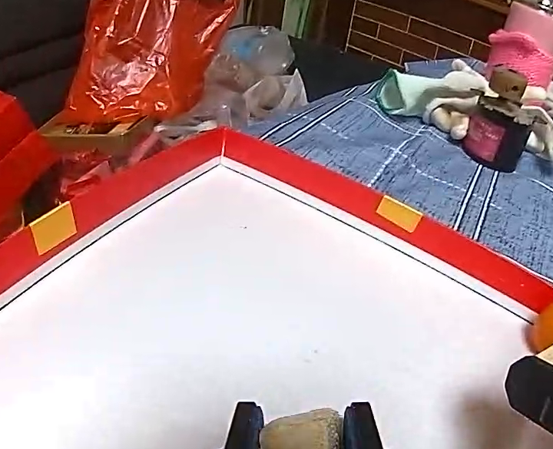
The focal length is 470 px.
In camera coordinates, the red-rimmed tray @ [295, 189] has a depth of 29.2 centimetres.
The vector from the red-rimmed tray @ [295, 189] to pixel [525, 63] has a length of 34.3 centimetres.
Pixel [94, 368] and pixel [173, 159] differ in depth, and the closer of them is pixel [94, 368].
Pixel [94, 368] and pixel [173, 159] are 13.6 centimetres apart.
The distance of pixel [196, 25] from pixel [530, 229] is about 63.6 centimetres.
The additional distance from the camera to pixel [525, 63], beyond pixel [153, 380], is 27.5 centimetres.
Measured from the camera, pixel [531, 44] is 43.6 centimetres away.
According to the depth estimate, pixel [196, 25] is 75.0 centimetres from the camera.
